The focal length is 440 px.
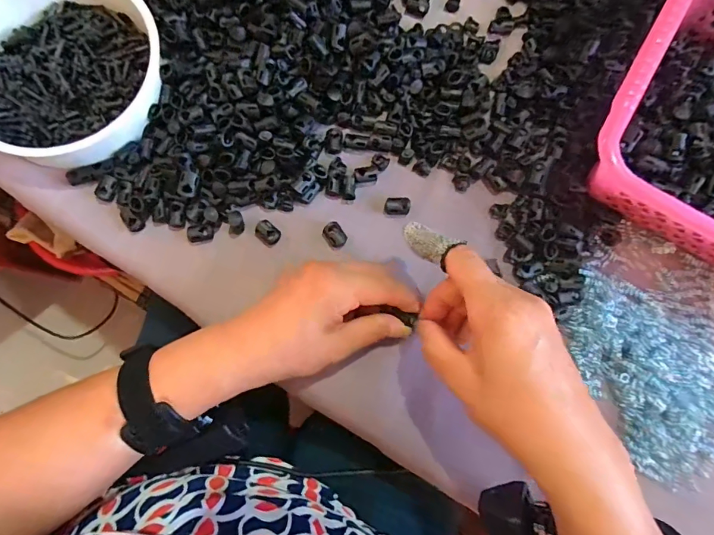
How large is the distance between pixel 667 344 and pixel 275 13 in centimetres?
40.0

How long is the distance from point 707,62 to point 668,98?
0.056 meters

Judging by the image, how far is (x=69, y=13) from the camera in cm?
35.9

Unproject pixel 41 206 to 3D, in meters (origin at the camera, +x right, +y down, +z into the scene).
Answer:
(-0.260, -0.050, 0.344)

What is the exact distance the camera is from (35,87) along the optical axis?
1.109 ft

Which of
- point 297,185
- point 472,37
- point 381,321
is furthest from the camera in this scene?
point 472,37

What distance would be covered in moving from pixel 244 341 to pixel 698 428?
13.25 inches

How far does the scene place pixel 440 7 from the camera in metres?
0.409

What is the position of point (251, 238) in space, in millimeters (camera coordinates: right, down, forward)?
(-86, -24, 354)

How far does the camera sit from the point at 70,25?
0.354m

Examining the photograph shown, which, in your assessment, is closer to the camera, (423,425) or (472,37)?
(423,425)

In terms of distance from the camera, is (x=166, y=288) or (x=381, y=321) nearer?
(x=381, y=321)

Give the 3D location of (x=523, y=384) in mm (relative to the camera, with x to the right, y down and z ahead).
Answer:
(87, 61, 239)

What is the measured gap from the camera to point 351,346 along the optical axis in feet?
0.973

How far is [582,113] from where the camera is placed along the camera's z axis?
1.244 feet

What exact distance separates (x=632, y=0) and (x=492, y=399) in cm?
35.8

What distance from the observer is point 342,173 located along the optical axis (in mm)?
368

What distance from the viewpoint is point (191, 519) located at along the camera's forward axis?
29.4 centimetres

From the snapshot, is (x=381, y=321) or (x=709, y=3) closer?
(x=381, y=321)

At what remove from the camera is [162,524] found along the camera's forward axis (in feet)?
0.948

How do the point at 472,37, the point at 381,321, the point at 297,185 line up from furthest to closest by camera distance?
the point at 472,37
the point at 297,185
the point at 381,321

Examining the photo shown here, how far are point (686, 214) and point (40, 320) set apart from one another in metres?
0.992

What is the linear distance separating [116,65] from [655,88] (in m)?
0.436
